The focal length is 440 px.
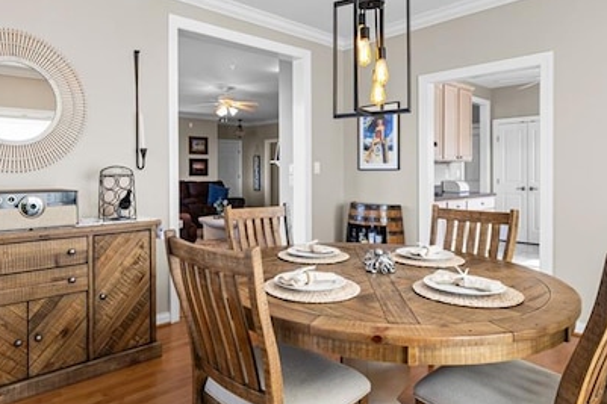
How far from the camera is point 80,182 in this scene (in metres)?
2.69

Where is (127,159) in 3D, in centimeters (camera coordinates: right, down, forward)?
(-119, -29, 291)

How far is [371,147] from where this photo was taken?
4317mm

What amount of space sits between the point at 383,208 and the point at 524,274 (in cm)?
229

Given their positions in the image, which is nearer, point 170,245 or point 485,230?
point 170,245

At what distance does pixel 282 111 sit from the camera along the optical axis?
4.57 m

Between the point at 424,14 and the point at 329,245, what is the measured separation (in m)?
2.43

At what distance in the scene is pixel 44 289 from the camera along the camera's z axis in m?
2.16

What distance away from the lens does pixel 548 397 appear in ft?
4.67

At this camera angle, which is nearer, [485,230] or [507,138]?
[485,230]

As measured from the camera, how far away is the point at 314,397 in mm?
1401

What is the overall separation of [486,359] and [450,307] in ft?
0.69

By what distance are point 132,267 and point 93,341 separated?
16.9 inches

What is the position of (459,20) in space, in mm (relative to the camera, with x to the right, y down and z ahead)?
(1256, -1484, 3638)

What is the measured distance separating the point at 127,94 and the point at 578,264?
3268 mm

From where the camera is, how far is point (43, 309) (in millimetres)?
2165

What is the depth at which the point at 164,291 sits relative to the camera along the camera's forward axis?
318 centimetres

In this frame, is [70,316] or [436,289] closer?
[436,289]

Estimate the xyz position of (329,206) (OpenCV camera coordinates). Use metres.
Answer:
(0.24, 0.04, 4.41)

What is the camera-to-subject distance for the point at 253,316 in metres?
1.19

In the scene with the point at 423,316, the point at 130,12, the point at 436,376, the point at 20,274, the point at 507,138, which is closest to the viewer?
the point at 423,316

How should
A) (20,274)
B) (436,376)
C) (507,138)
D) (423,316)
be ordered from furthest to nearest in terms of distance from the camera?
(507,138) > (20,274) > (436,376) > (423,316)

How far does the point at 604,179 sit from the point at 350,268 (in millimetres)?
2131
